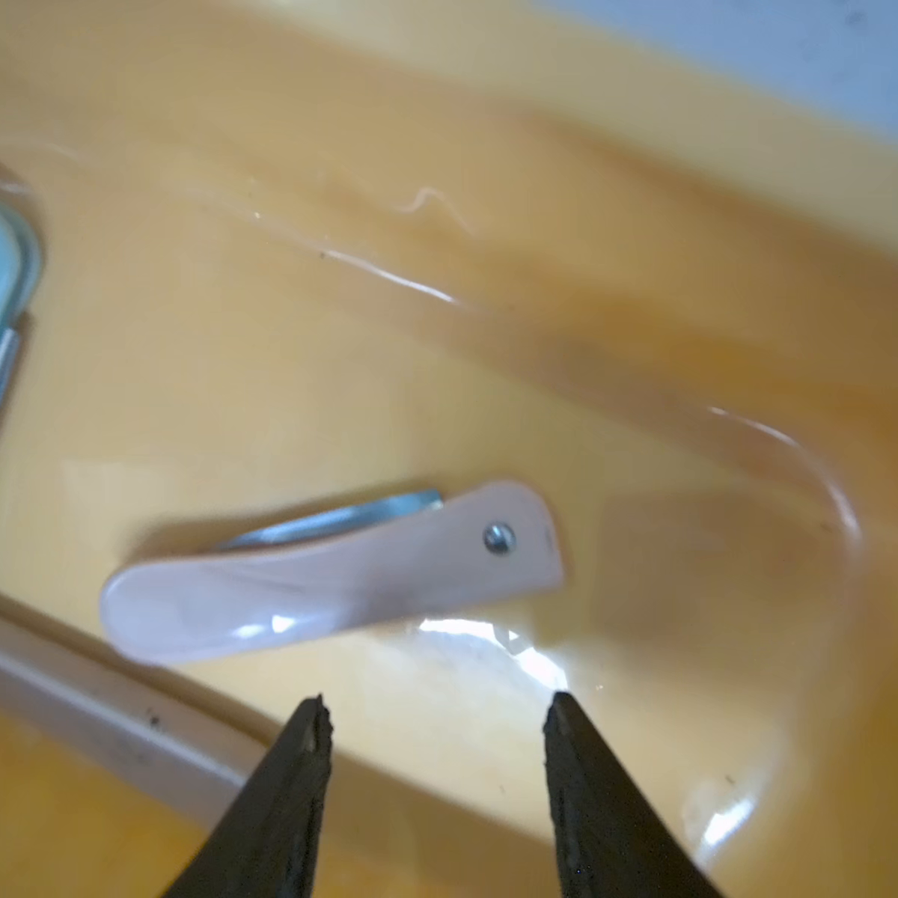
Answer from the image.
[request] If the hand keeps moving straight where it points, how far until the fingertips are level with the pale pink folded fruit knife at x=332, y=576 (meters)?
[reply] About 0.023 meters along the axis.
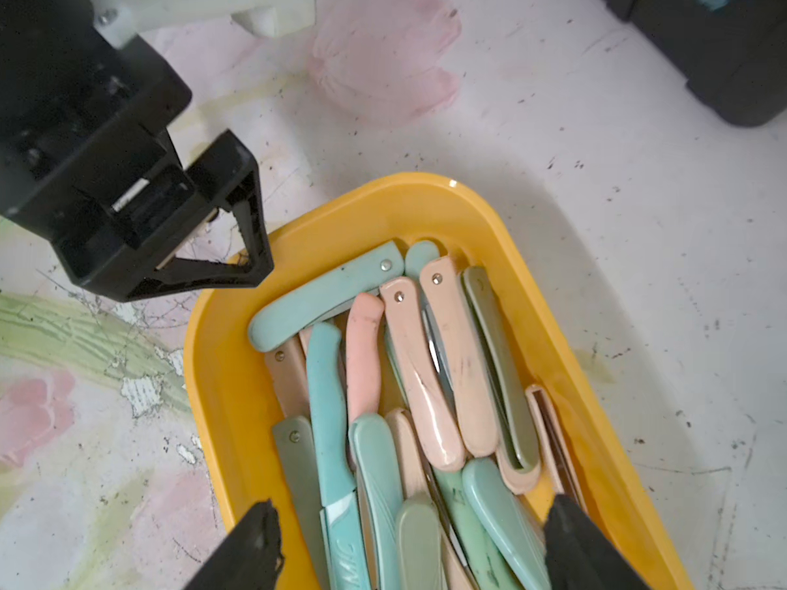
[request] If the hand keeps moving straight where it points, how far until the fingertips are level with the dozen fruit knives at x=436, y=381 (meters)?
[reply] About 0.119 meters along the axis.
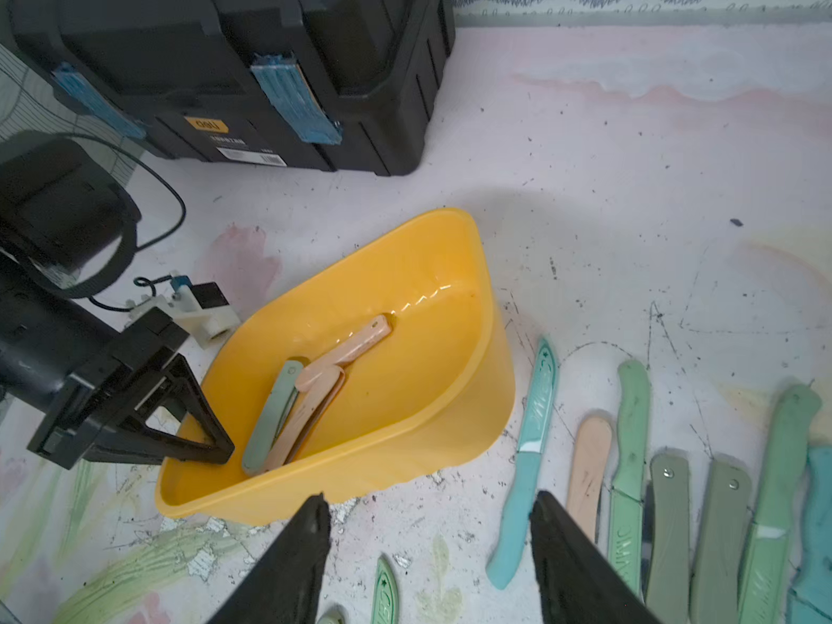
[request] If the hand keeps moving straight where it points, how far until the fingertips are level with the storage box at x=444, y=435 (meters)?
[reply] About 0.074 meters along the axis.
